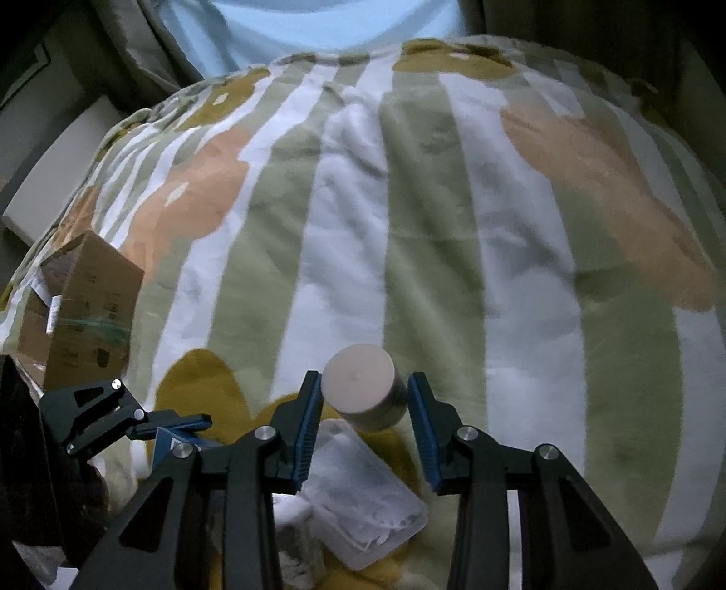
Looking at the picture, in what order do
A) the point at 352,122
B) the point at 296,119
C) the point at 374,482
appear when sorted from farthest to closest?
the point at 296,119, the point at 352,122, the point at 374,482

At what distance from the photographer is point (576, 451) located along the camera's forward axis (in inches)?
4.23

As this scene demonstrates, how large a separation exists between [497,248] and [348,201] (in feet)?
0.407

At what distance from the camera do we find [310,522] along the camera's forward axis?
0.397 ft

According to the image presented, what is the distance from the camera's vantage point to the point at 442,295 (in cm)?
17.6

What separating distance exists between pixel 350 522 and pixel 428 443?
0.324 feet

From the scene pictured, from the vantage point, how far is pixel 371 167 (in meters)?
0.218

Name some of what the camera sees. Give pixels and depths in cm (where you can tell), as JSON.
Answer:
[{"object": "cardboard box", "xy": [85, 313]}, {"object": "beige cylinder", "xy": [363, 385], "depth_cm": 9.9}]

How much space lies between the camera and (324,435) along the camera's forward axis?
0.148m

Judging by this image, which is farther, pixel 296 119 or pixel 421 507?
pixel 296 119

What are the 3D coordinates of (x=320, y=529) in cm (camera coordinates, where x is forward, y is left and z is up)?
(12.1, 2.4, -12.5)

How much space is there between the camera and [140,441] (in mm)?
163

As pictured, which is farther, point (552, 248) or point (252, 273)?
point (252, 273)

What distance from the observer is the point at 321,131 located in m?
0.251

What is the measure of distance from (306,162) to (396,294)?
165 millimetres

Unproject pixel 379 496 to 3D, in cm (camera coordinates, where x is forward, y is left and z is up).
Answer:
(12.8, -0.9, -10.2)

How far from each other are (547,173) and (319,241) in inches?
7.31

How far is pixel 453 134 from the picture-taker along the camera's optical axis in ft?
0.618
